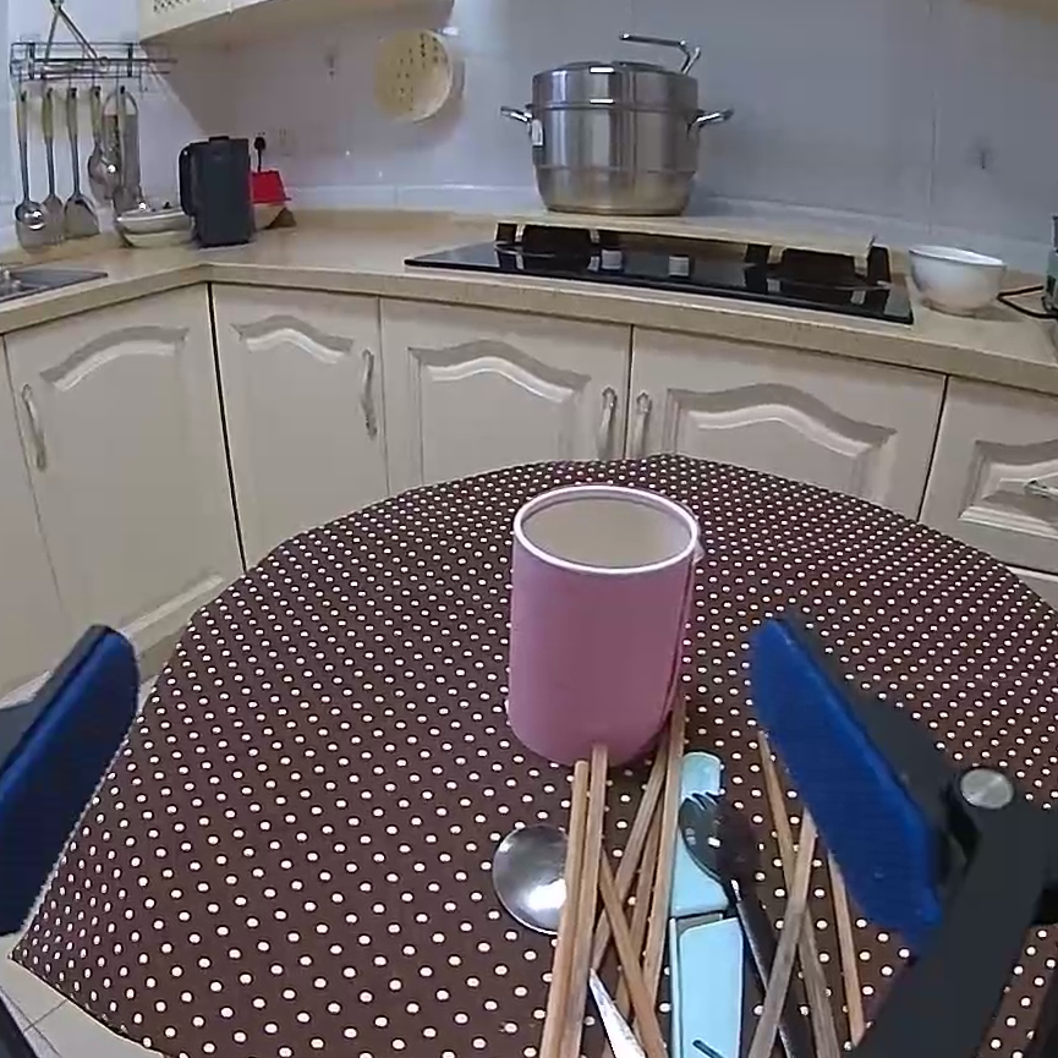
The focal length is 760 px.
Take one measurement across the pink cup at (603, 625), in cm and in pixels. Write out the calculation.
Actual size ≈ 7.8 cm
Edge pixels: (509, 623), (688, 628)
Apparent size = √((688 − 509)² + (628 − 623)²) = 179 px
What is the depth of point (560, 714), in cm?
31.2
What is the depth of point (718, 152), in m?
1.321
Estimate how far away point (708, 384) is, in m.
0.900
